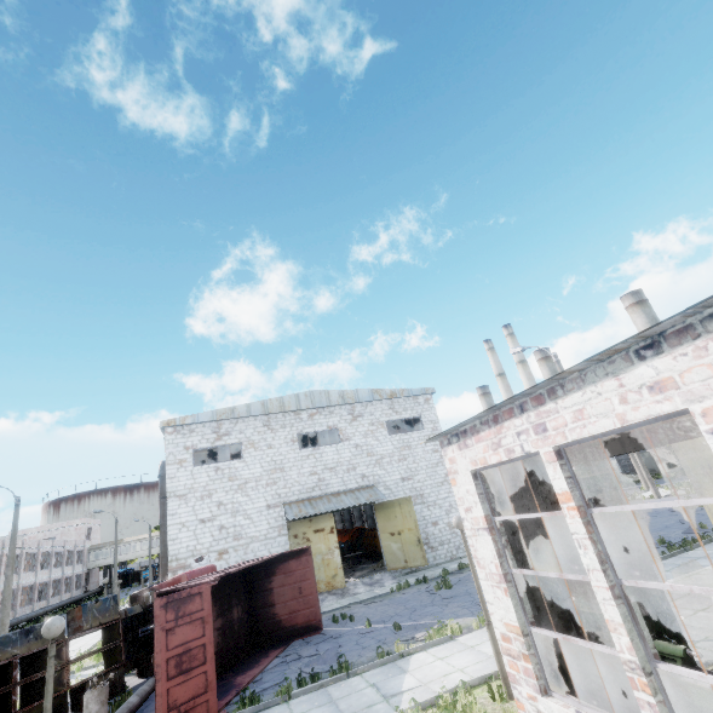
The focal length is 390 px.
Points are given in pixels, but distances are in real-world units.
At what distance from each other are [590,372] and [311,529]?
21.5m

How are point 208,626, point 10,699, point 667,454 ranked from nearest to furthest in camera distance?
point 208,626, point 10,699, point 667,454

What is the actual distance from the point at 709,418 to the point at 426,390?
26.3m

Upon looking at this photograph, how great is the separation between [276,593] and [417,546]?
10.2 metres

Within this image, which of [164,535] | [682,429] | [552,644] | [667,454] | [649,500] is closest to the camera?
[552,644]

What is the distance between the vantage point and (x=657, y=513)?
25421 millimetres

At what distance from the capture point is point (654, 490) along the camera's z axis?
32667 mm

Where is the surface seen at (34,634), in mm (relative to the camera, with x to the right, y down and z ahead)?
(-10185, 8827, 12127)

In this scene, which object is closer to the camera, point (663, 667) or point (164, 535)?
point (663, 667)

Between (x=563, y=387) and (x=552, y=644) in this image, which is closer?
(x=563, y=387)

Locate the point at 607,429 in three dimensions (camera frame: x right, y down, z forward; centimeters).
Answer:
(278, 82, 440)

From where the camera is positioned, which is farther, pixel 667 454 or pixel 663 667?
pixel 667 454

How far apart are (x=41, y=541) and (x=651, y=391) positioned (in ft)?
217

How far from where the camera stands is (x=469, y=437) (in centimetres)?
678

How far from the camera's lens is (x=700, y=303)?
10.7 feet

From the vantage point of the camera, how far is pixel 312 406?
86.6 feet

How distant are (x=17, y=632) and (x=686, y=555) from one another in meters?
23.2

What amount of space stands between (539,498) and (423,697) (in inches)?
215

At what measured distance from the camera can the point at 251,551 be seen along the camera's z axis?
2207 cm

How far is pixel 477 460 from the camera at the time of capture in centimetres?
662

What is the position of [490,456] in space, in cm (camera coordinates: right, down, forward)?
(214, 163, 629)

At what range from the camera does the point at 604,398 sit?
4.40 metres

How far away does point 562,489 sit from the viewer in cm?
504
